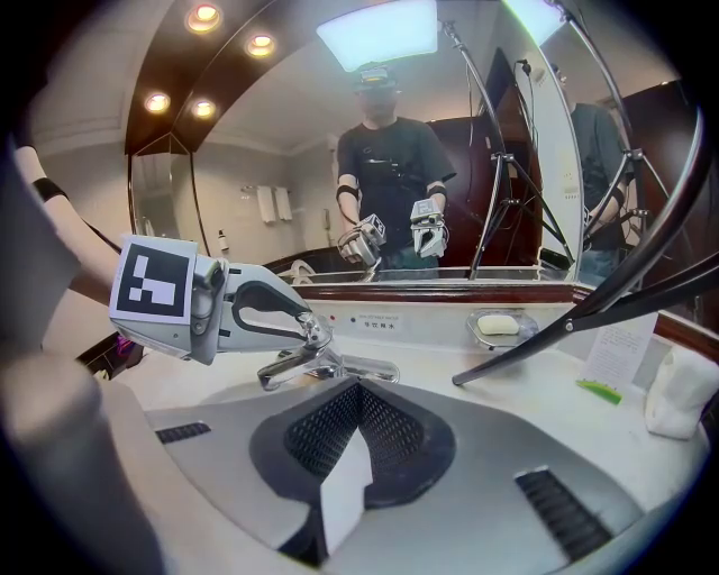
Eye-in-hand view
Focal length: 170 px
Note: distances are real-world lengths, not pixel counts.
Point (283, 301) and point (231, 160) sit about 192.0cm from each other.
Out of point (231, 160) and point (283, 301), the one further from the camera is point (231, 160).
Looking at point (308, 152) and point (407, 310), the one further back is point (308, 152).
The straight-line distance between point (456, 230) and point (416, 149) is 71.8cm.
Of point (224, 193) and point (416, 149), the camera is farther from point (224, 193).
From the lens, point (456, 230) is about 113.8cm away.
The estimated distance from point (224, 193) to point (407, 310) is 177.8cm.
